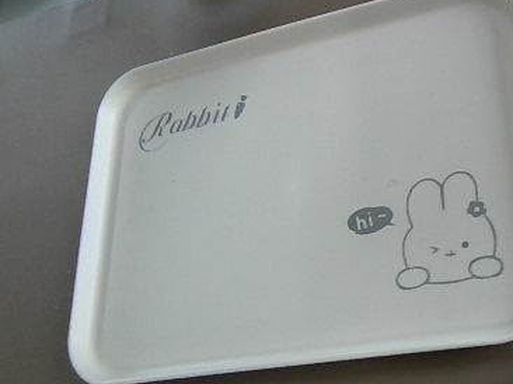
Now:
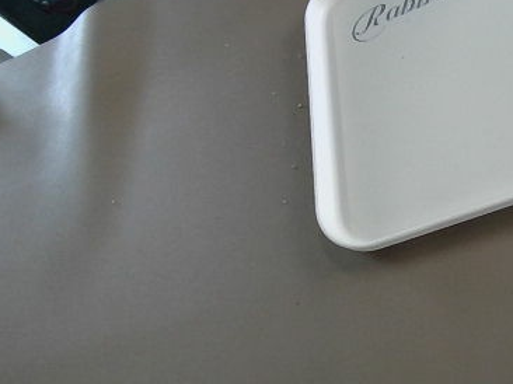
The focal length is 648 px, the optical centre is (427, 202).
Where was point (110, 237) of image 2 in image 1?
out of view
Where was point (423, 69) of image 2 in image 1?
[186, 201]
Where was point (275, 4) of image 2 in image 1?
[81, 84]
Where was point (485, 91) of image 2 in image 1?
[228, 242]
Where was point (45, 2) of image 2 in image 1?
out of view
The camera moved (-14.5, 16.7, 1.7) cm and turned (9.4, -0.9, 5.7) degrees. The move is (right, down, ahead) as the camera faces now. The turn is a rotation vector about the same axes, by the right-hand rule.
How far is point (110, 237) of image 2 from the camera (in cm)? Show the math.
Match in image 1: out of view, so can't triangulate
Depth ≈ 44.7 cm
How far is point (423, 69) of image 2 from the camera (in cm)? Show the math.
Match in image 1: (186, 201)
Lens distortion: small
With the camera's turn undone = (186, 201) rotated by (-9.4, 0.9, -5.7) degrees = (200, 332)
Shift in y = 332 - 69 = 263 px
Pixels from centre = 332 - 202 = 130 px
Depth = (focal length · move down - pixels from centre · move ahead) / shift = (648 · 16.7 - 130 · 1.7) / 263 = (10821.6 - 221) / 263 = 10600.6 / 263 = 40.3 cm
